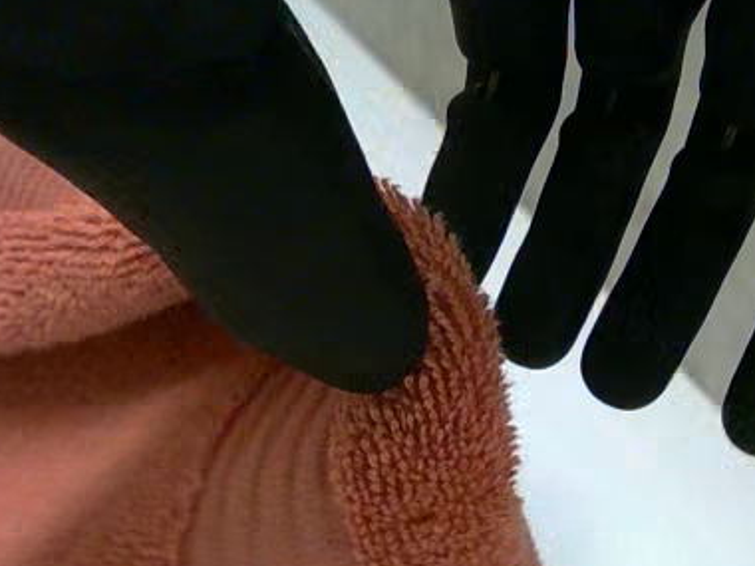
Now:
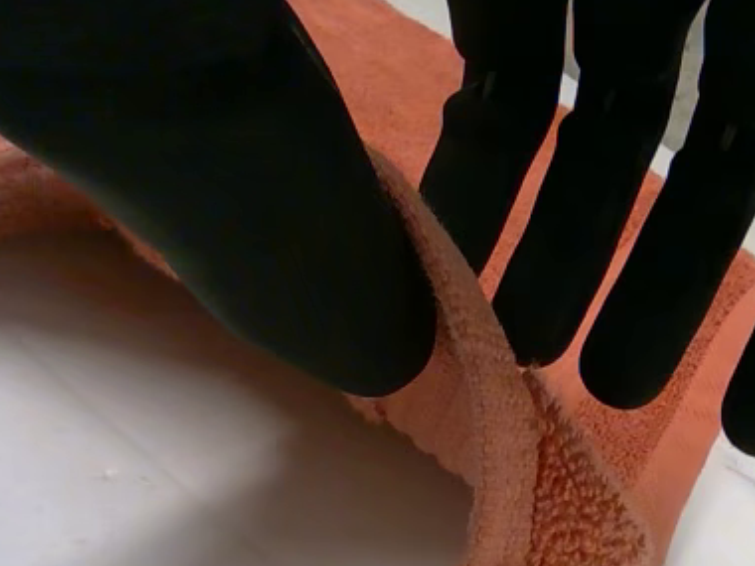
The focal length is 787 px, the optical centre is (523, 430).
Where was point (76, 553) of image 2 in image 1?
out of view
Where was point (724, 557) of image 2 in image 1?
out of view
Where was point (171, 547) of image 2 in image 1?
out of view
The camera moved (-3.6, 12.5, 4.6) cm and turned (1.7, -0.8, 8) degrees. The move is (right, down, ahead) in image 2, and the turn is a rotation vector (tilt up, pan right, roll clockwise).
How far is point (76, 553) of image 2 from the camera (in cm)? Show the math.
In image 1: out of view, so can't triangulate
Depth by eye ≈ 13.1 cm
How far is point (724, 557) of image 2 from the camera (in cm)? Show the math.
In image 1: out of view, so can't triangulate
Depth by eye ≈ 22.7 cm
